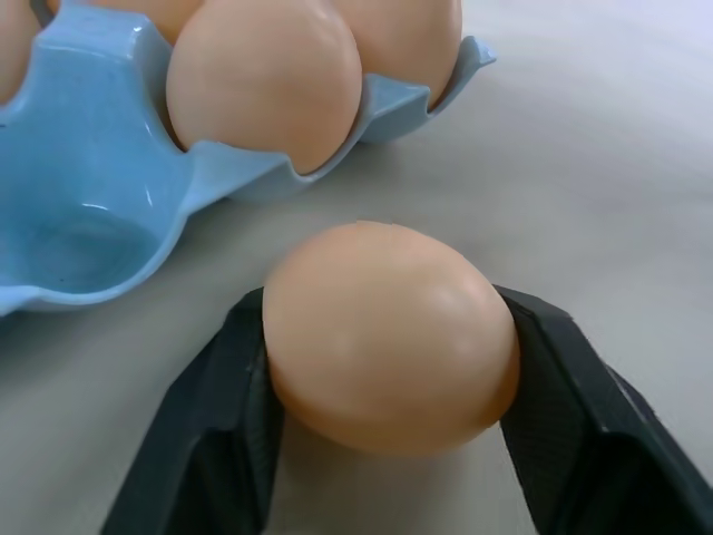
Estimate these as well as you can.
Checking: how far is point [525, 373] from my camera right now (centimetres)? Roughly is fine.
About 7 centimetres
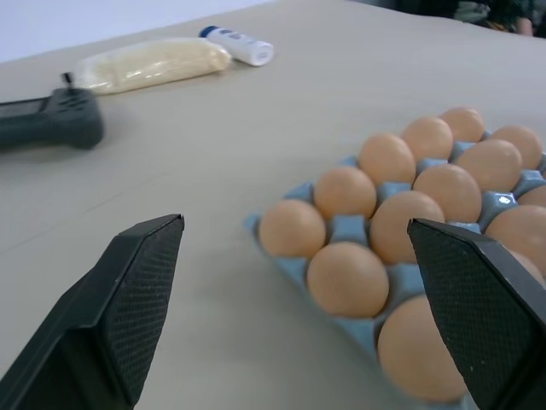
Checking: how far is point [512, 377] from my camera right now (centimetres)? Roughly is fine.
About 6 centimetres
